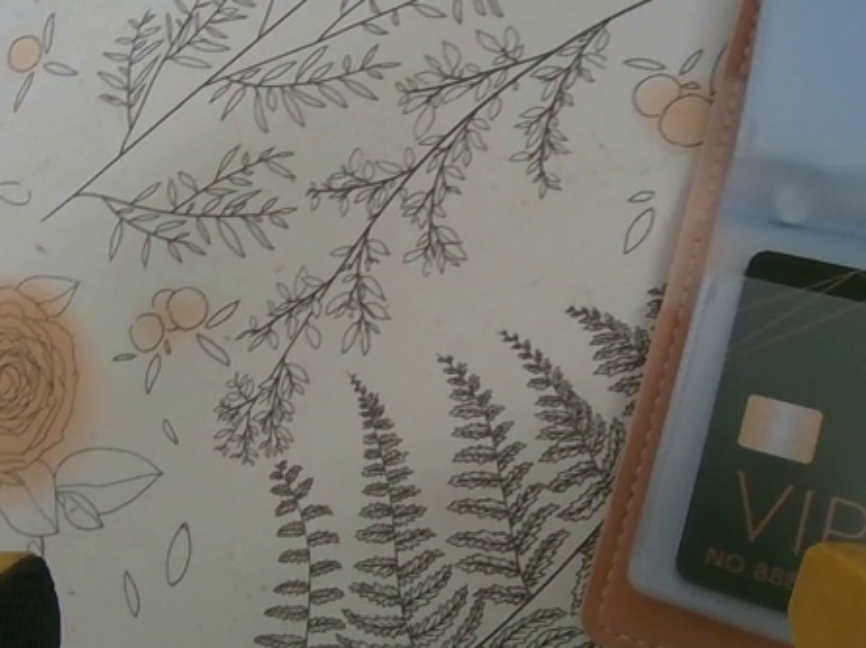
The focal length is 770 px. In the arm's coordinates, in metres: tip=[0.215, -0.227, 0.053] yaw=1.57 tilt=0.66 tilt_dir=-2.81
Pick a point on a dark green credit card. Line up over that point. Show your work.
Dark green credit card: at (851, 449)
Spot straight below the gripper: (485, 537)
Offset right in the image ≈ 0.059 m
Offset up in the image ≈ 0.015 m
Image right, in the arm's axes = (cos(yaw), sin(yaw)) = (cos(1.57), sin(1.57)) = (0.001, 1.000)
Image up, in the arm's axes = (-sin(yaw), cos(yaw)) = (-1.000, 0.001)
Move = offset right × image right + offset up × image up = 0.059 × (0.001, 1.000) + 0.015 × (-1.000, 0.001) = (-0.015, 0.059) m
New position = tip + move = (0.215, -0.227) + (-0.015, 0.059) = (0.200, -0.168) m
Distance to move = √((-0.015)² + 0.059²) = 0.061 m
Lined up before moving (within 0.02 m)? 0.061 ≥ 0.02, so no
